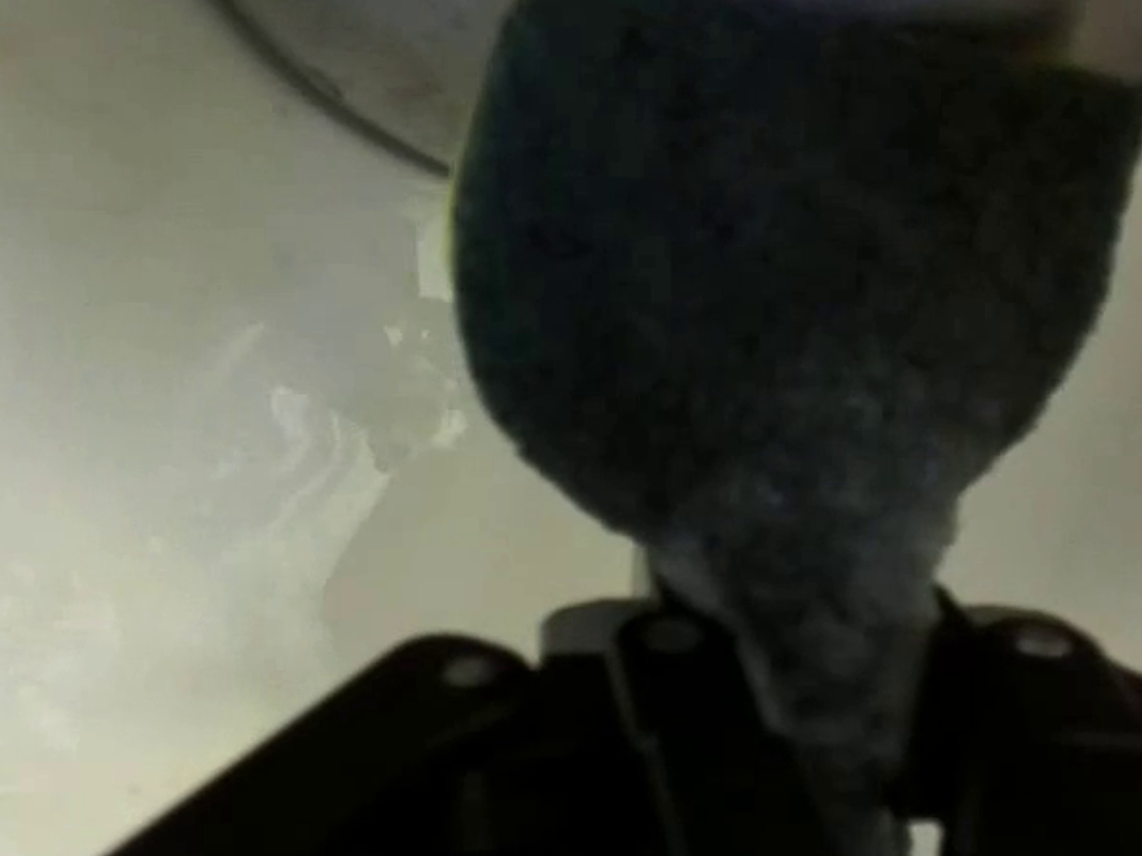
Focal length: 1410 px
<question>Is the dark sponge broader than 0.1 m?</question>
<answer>No.</answer>
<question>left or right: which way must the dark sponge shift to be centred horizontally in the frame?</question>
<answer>Left.</answer>
